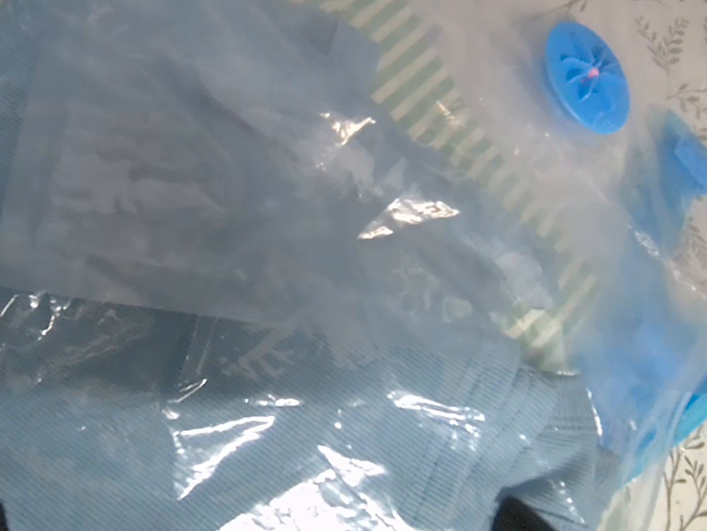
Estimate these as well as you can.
Measured from the camera, the point at (556, 167) is 266 millimeters away.
Along the camera's viewing axis, the point at (492, 22) is 267 millimeters out.
In terms of distance to the camera, between the point at (521, 497) and the point at (549, 122) the larger belongs to the point at (549, 122).
Taking depth into account, the point at (549, 122) and the point at (436, 20) are 74 millimeters apart.
Between the point at (592, 465) and the point at (667, 197), the distance is 133 millimeters.
Measured point to point, the point at (521, 497) and the point at (556, 167) are 144 millimeters apart.
The range from the camera to the point at (592, 465) is 247 millimeters.
The point at (667, 197) sits 288 millimeters from the camera.
